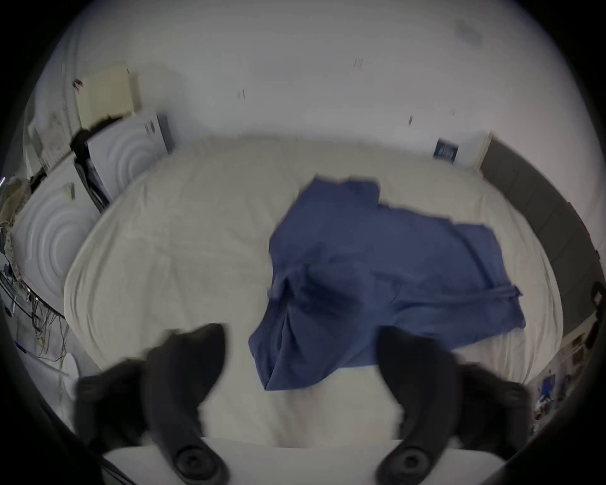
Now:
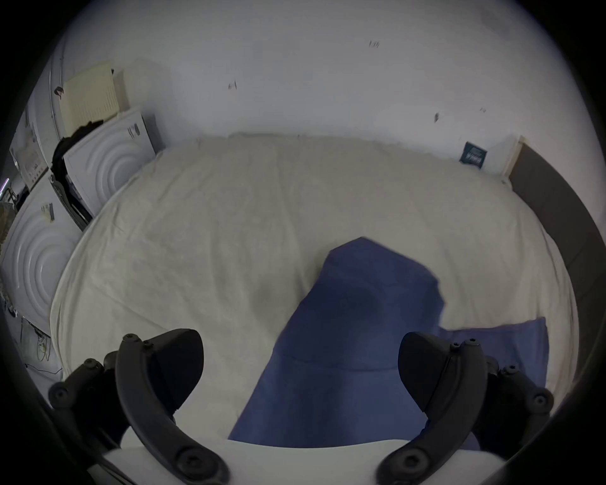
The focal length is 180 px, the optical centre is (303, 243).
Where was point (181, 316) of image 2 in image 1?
[225, 240]
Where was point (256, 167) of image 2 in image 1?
[267, 158]
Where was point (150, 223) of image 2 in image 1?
[185, 193]
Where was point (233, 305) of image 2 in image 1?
[265, 229]
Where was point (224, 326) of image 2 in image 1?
[259, 241]
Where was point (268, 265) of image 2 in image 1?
[286, 208]
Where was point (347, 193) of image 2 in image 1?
[335, 173]
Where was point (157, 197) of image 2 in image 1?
[186, 177]
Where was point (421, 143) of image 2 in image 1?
[397, 142]
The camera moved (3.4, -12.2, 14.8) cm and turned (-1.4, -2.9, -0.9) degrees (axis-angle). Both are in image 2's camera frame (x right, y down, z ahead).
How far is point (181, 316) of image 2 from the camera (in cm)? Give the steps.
Same point in image 1: (225, 240)
Lens distortion: too large to triangulate
Estimated depth ≈ 20.8 cm
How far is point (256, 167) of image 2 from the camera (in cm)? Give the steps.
Same point in image 1: (267, 158)
Lens distortion: too large to triangulate
Estimated depth ≈ 45.9 cm
